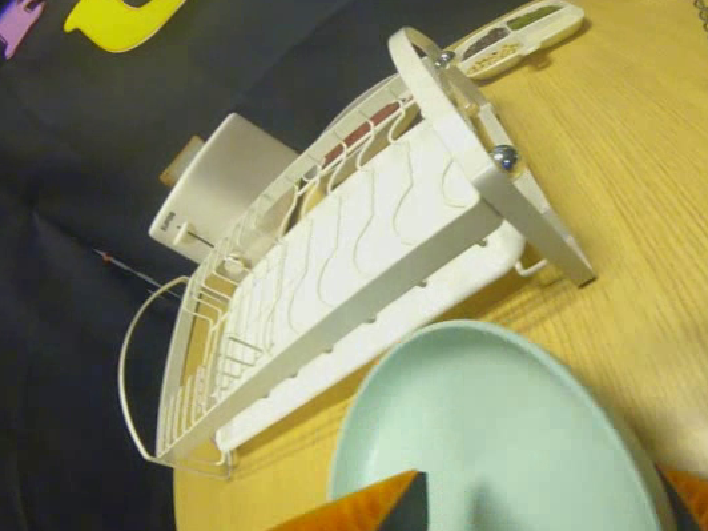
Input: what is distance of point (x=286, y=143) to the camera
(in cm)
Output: 81.8 cm
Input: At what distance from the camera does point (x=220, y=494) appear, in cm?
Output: 41.7 cm
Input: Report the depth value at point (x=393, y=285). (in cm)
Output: 18.8 cm
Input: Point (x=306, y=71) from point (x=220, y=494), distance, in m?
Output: 0.731 m
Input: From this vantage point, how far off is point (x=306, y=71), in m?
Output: 0.719 m
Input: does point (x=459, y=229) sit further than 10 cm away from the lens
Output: yep
